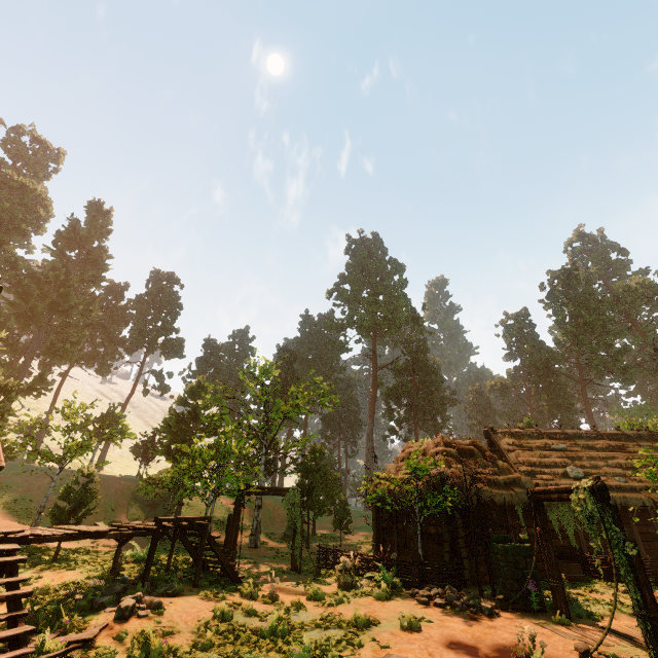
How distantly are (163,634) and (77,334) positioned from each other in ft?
143

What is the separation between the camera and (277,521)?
132 feet

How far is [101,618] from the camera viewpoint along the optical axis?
7.69 m

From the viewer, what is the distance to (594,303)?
56438mm

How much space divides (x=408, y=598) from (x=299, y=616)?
14.5 ft

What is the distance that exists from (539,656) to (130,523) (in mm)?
11499

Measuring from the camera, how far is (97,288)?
45.6m

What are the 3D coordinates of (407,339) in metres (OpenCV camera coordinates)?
(14.82, 2.03, 62.00)

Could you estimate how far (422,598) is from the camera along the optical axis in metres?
11.0

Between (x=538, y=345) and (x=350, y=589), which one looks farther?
(x=538, y=345)

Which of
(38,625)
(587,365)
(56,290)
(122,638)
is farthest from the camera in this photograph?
(587,365)

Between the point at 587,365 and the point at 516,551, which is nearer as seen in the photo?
the point at 516,551

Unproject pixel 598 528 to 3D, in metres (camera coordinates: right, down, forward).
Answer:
(14.41, 10.67, 17.56)

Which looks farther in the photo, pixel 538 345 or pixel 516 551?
pixel 538 345

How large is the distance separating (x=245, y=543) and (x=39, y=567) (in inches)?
584

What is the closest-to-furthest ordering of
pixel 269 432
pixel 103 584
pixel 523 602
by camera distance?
1. pixel 103 584
2. pixel 523 602
3. pixel 269 432

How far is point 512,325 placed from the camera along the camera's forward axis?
66.1m

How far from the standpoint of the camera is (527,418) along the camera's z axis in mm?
37375

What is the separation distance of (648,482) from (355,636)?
68.2 feet

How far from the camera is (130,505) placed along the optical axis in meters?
31.5

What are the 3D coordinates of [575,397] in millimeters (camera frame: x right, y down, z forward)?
(43199, 11995, 57719)

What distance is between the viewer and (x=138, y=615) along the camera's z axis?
7.86 meters

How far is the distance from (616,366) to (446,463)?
2166 inches
